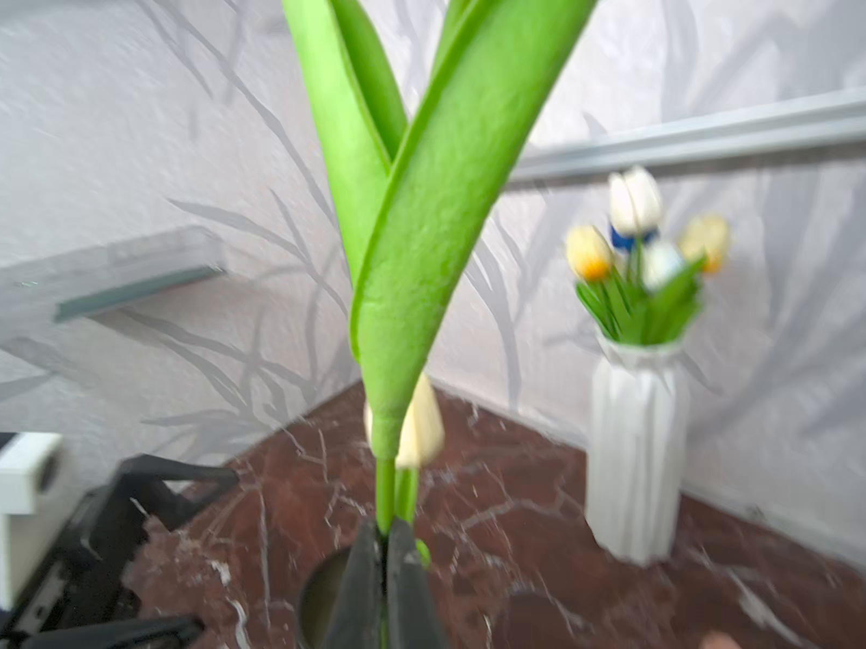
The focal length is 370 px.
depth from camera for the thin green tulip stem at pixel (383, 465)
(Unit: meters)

0.085 meters

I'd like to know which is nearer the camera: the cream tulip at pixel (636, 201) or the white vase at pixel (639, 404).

the cream tulip

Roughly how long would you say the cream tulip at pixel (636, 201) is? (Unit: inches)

1.8 inches

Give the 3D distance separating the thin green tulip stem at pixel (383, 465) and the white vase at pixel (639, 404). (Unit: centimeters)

33.7 centimeters

